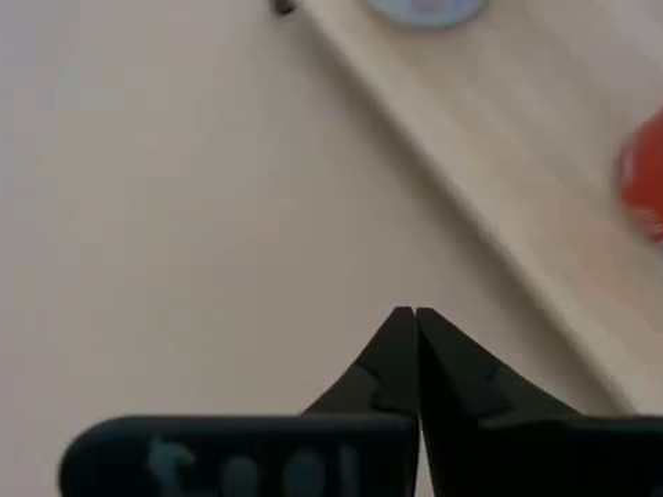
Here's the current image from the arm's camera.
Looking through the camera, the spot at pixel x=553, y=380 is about 0.19 m away.
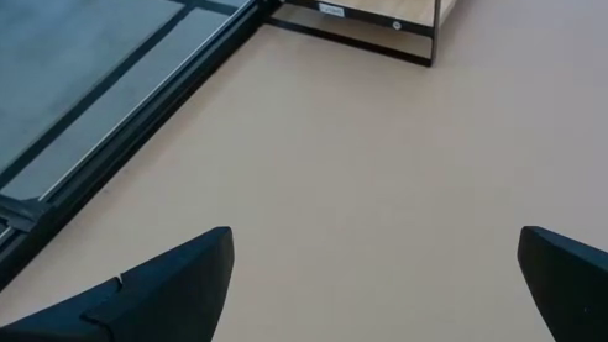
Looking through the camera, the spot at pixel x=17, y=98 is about 1.81 m away.
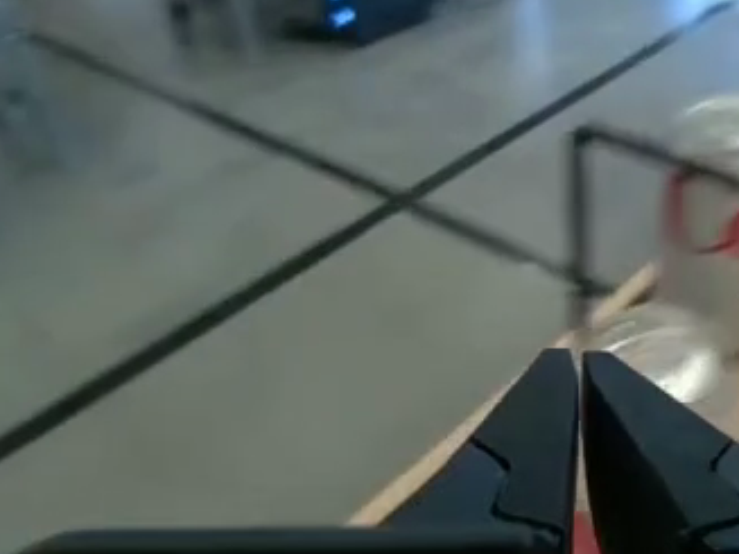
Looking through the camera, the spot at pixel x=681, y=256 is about 0.32 m away.
